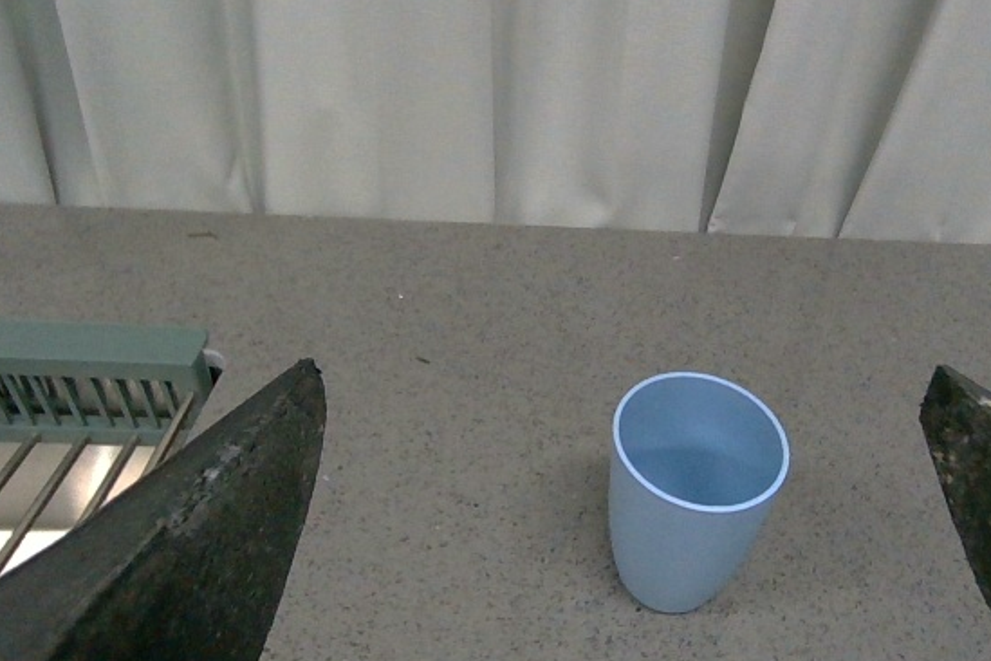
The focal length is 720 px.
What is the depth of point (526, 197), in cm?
65.2
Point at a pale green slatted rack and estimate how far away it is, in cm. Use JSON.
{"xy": [67, 383], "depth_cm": 47.9}
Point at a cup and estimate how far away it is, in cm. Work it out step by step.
Pixel: (701, 456)
Opposite edges: (692, 609), (704, 374)
Span in the image = sqrt((704 - 692)**2 + (609 - 374)**2) = 235 px
Actual span ~ 11.3 cm
Distance = focal length * actual span / span in the image = 720 * 11.3 / 235 = 34.6 cm
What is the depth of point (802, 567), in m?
0.387
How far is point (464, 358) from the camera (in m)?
0.509
